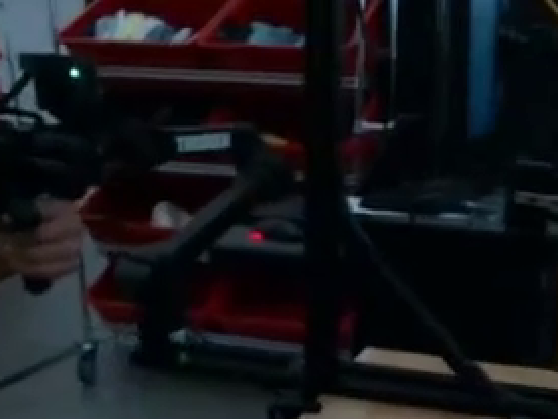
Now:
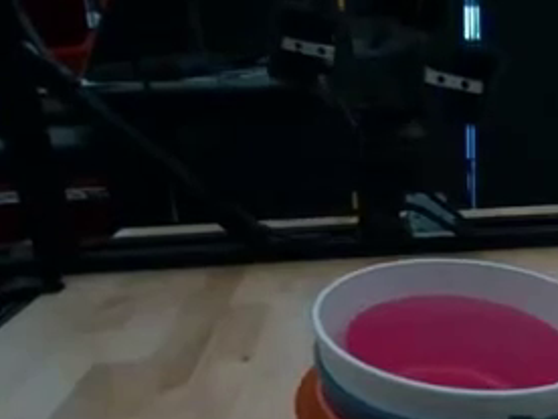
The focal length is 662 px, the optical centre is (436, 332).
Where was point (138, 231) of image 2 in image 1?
[382, 356]
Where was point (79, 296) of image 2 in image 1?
out of view
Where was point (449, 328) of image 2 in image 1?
out of view
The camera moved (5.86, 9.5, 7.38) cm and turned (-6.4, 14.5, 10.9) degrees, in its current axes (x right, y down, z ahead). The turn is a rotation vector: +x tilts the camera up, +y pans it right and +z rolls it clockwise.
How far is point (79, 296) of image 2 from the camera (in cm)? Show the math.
In image 1: out of view, so can't triangulate
Depth ~ 64.2 cm
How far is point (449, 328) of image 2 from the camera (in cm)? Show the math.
In image 1: out of view, so can't triangulate
Depth ~ 38.2 cm
